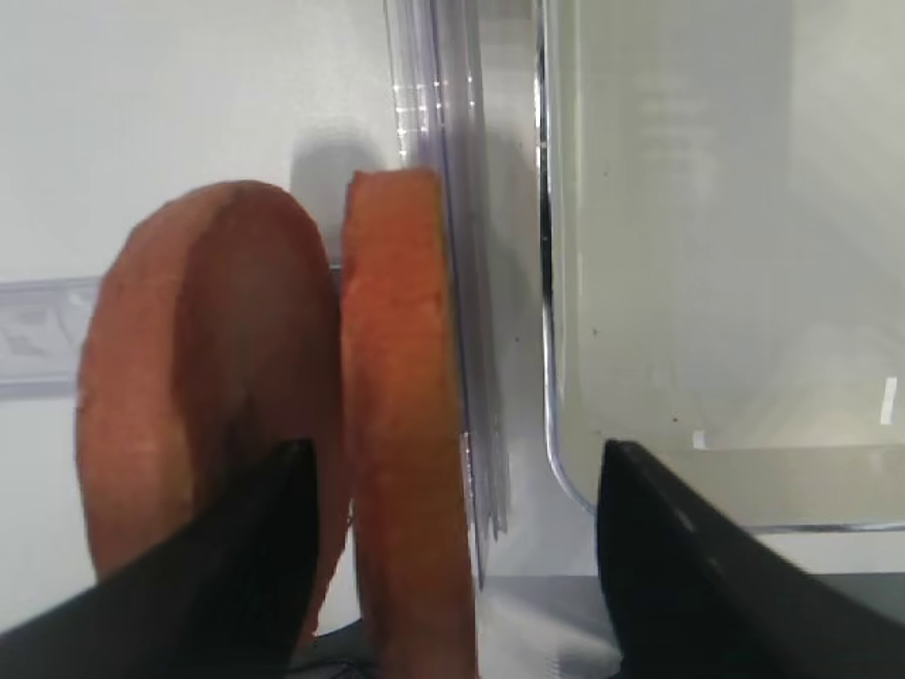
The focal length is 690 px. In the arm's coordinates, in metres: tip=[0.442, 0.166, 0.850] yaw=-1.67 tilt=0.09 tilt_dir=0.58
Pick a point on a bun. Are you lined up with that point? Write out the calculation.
Bun: pixel (403, 426)
Going straight down, the gripper lands at: (459, 468)
Gap right in the image ≈ -0.007 m
Gap up in the image ≈ 0.019 m
Image right, in the arm's axes = (cos(yaw), sin(yaw)) = (cos(-1.67), sin(-1.67)) = (-0.099, -0.995)
Image up, in the arm's axes = (-sin(yaw), cos(yaw)) = (0.995, -0.099)
Move = gap right * image right + gap up * image up = -0.007 * (-0.099, -0.995) + 0.019 * (0.995, -0.099) = (0.020, 0.005) m
Goal = tip + move = (0.442, 0.166) + (0.020, 0.005) = (0.462, 0.171) m
Length of the move = sqrt(0.020^2 + 0.005^2) = 0.021 m
Lined up (within 0.02 m)? 0.021 >= 0.02, so no
